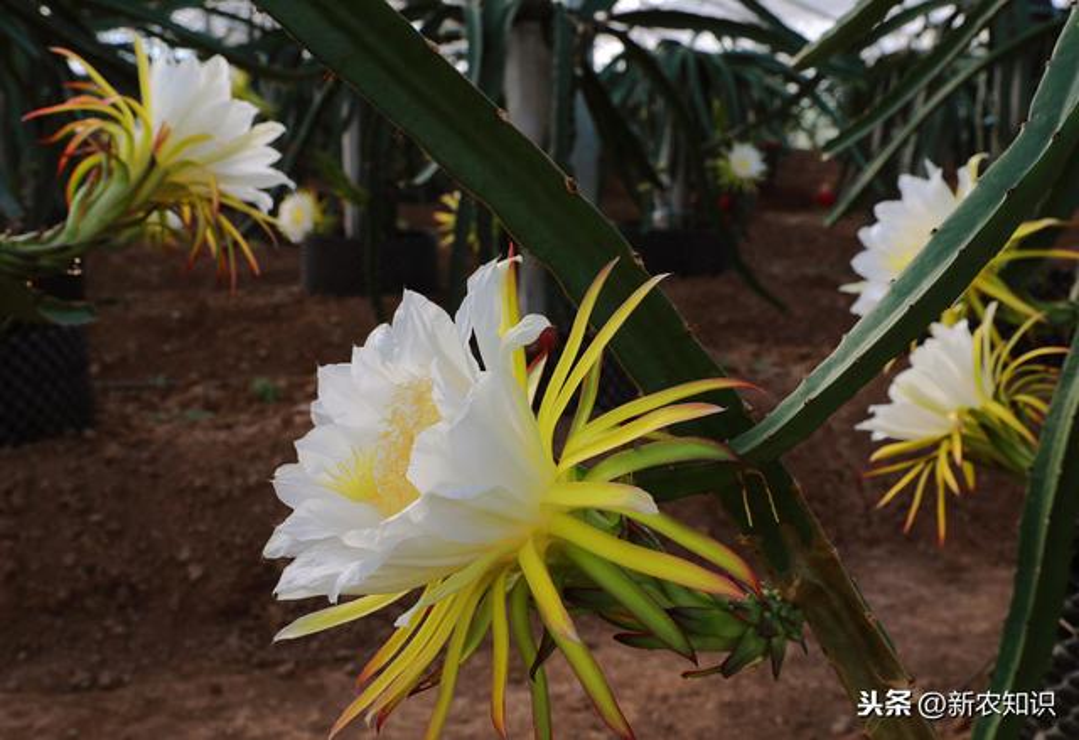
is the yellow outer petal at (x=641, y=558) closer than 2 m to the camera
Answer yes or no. Yes.
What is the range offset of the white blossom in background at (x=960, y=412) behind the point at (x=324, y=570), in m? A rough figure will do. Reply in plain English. That's about 0.4 m.
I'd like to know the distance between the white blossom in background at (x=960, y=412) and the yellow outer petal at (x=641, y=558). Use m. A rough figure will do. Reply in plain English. About 0.6 m apart.
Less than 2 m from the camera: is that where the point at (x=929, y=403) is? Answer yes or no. Yes.
